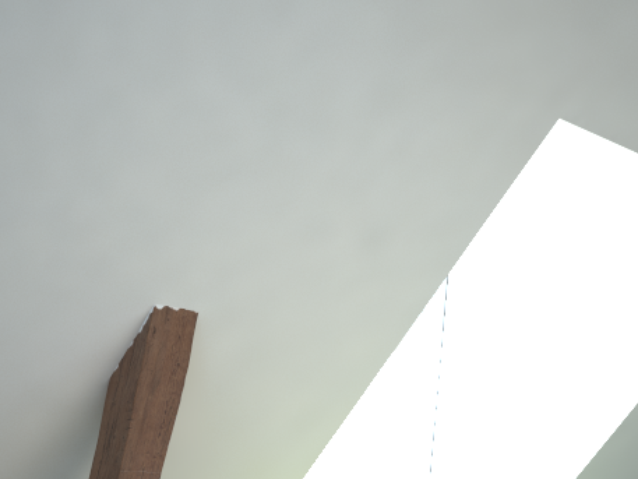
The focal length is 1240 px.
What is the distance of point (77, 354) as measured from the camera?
3.46 m

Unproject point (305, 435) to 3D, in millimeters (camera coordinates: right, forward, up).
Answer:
(-47, 4147, -659)

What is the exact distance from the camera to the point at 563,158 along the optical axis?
4.21 metres

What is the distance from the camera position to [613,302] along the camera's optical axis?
5.21 meters

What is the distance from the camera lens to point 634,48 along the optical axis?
148 inches

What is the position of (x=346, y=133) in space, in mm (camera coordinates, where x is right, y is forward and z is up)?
(77, 3430, 291)

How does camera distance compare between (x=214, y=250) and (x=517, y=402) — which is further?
(x=517, y=402)

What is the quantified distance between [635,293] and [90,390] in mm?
2540

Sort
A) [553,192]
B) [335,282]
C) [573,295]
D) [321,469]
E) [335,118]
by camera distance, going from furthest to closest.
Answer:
[321,469]
[573,295]
[553,192]
[335,282]
[335,118]

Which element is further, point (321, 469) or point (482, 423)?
point (321, 469)

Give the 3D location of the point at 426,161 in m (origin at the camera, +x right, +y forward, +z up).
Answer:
(0.31, 3.64, 0.23)

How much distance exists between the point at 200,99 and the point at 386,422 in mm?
24657

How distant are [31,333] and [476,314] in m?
2.86

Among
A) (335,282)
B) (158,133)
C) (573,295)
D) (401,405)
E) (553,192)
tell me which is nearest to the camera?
(158,133)

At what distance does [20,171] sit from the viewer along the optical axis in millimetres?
3019

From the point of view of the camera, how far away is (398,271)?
3870 mm

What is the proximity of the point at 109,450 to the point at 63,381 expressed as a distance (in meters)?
0.23

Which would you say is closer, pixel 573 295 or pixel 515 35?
pixel 515 35

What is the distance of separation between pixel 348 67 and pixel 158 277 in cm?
77

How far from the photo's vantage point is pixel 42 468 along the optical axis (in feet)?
12.0

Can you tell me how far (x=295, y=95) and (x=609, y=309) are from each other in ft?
8.00

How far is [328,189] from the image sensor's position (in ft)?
11.6

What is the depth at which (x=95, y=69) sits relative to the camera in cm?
295
